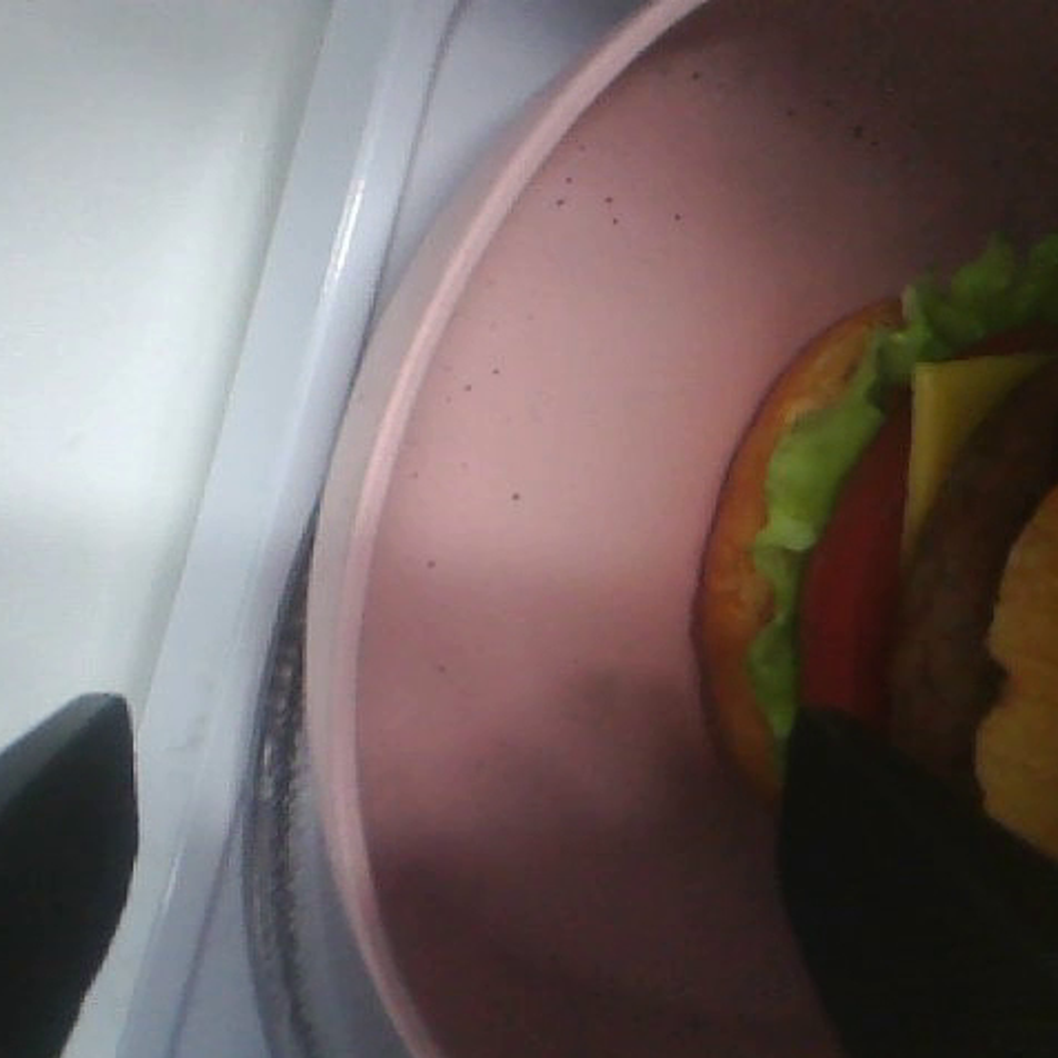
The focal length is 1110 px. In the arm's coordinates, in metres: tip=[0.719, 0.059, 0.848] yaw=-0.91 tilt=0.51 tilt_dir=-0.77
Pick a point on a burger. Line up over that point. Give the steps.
Burger: at (916, 559)
Going straight down, the gripper lands at: (302, 622)
Gap right in the image ≈ 0.072 m
Gap up in the image ≈ 0.013 m
Image right, in the arm's axes = (cos(yaw), sin(yaw)) = (cos(-0.91), sin(-0.91)) = (0.614, -0.790)
Image up, in the arm's axes = (-sin(yaw), cos(yaw)) = (0.790, 0.614)
Move = gap right × image right + gap up × image up = 0.072 × (0.614, -0.790) + 0.013 × (0.790, 0.614) = (0.054, -0.049) m
New position = tip + move = (0.719, 0.059) + (0.054, -0.049) = (0.773, 0.010) m
Distance to move = √(0.054² + (-0.049)²) = 0.073 m
Lined up before moving (within 0.02 m)? 0.073 ≥ 0.02, so no
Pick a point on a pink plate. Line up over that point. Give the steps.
Pink plate: at (539, 559)
Going straight down, the gripper lands at: (302, 622)
Gap right in the image ≈ 0.036 m
Gap up in the image ≈ 0.006 m
Image right, in the arm's axes = (cos(yaw), sin(yaw)) = (cos(-0.91), sin(-0.91)) = (0.614, -0.790)
Image up, in the arm's axes = (-sin(yaw), cos(yaw)) = (0.790, 0.614)
Move = gap right × image right + gap up × image up = 0.036 × (0.614, -0.790) + 0.006 × (0.790, 0.614) = (0.027, -0.025) m
New position = tip + move = (0.719, 0.059) + (0.027, -0.025) = (0.746, 0.034) m
Distance to move = √(0.027² + (-0.025)²) = 0.037 m
Lined up before moving (within 0.02 m)? 0.037 ≥ 0.02, so no
